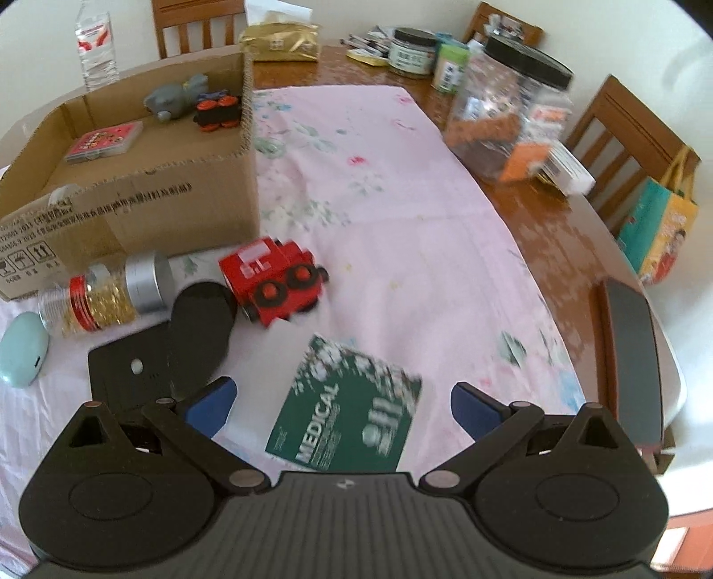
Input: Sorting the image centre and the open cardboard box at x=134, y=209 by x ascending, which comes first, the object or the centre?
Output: The object.
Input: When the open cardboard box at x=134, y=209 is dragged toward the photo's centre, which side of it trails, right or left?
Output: Left.
